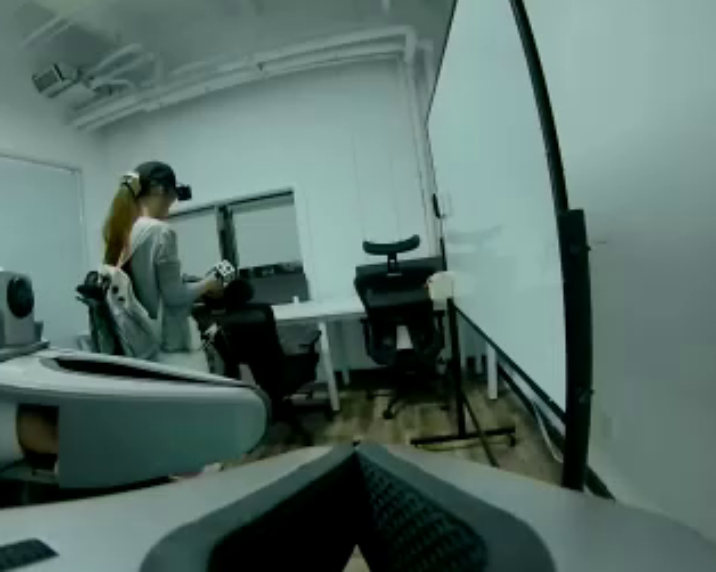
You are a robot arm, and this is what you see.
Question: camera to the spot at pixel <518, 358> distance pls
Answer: The spot at pixel <518, 358> lies at roughly 2.4 feet from the camera.

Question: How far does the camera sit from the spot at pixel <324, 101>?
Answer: The estimated depth of the spot at pixel <324, 101> from the camera is 9.8 feet.

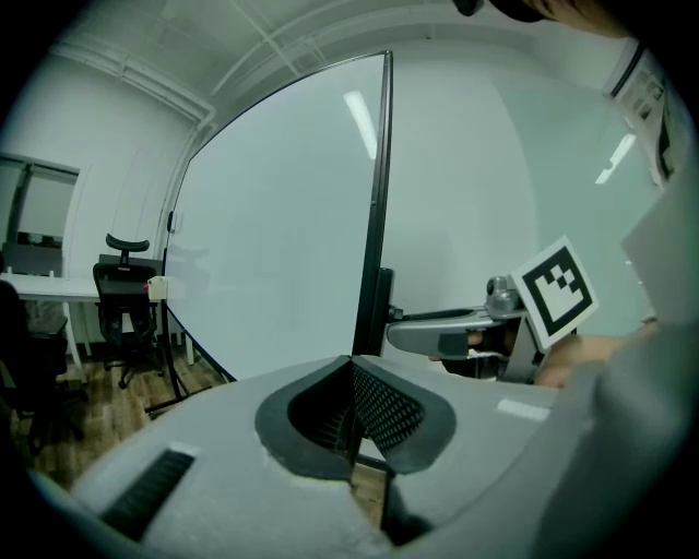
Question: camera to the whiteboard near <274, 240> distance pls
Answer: The whiteboard near <274, 240> lies at roughly 1.0 feet from the camera.

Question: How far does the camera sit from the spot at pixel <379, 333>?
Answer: The estimated depth of the spot at pixel <379, 333> from the camera is 0.7 feet.

